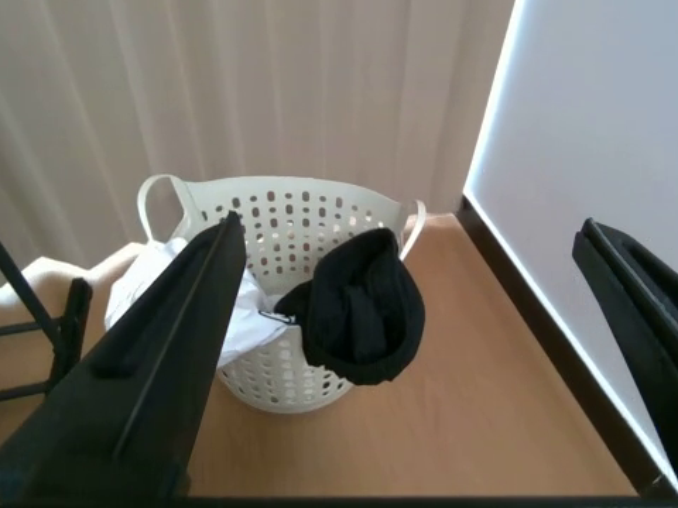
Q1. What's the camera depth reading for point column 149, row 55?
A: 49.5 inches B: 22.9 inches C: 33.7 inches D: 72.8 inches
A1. C

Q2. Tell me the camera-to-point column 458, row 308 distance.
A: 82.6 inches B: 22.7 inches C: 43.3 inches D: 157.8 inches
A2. C

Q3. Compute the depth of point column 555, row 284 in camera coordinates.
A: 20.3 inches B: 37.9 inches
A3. B

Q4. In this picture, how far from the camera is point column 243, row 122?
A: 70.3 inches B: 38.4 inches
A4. B

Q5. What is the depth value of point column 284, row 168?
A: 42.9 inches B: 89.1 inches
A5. A

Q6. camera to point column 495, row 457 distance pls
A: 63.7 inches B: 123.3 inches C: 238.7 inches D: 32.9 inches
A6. D

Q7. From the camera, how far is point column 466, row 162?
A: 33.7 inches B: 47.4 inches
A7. B

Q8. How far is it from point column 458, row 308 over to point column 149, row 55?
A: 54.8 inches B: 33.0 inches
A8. B

